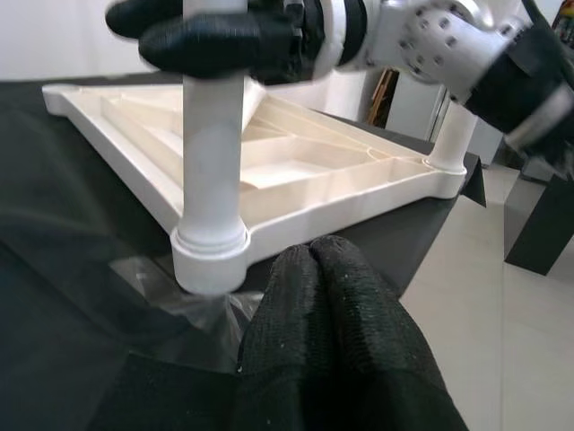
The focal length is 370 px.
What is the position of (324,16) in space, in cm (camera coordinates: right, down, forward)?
(1.8, -10.1, 18.7)

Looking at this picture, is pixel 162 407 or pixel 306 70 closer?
pixel 162 407

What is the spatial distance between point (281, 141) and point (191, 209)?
26.3 cm

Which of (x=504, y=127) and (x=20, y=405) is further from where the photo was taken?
(x=504, y=127)

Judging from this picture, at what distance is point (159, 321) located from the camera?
0.216m

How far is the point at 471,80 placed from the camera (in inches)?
8.34

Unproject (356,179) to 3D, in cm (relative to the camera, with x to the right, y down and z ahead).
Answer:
(7.1, -3.8, 38.9)

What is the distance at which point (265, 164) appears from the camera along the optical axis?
45.6 centimetres

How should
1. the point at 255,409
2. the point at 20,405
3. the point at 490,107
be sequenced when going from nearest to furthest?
1. the point at 255,409
2. the point at 20,405
3. the point at 490,107

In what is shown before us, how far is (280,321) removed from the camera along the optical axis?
2.60 inches

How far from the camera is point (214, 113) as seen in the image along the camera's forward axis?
0.630ft

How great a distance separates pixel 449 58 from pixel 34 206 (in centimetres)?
33.4

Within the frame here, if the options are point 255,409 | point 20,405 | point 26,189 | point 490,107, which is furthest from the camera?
point 26,189

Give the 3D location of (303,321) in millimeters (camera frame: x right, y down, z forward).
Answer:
(2, 19, 65)

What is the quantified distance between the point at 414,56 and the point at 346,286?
19.7 centimetres

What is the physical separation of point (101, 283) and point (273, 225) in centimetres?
12.0

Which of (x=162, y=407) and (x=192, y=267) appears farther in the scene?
(x=192, y=267)

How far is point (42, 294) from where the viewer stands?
0.224 m

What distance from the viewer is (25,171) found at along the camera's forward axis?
14.32 inches

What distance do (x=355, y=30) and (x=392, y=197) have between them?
0.216 metres

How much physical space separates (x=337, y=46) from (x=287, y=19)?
0.036m

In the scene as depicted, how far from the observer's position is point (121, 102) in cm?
47.4

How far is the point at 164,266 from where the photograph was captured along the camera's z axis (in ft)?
0.844
